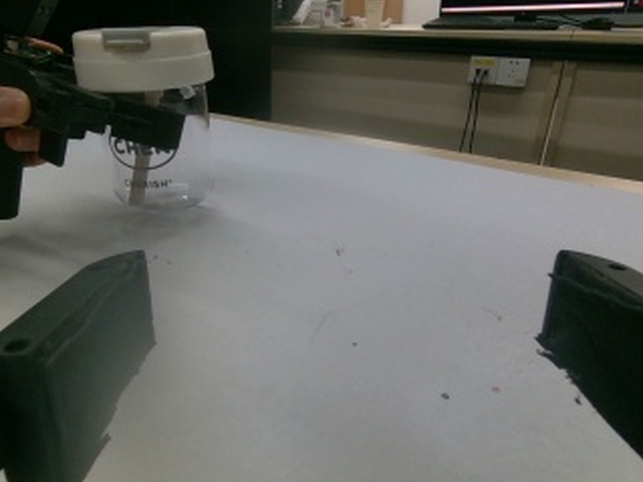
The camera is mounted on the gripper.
Question: I want to know how far the lid is from the camera.
Answer: 24.3 cm.

Question: Need the lid's length.
Answer: 7.7 cm.

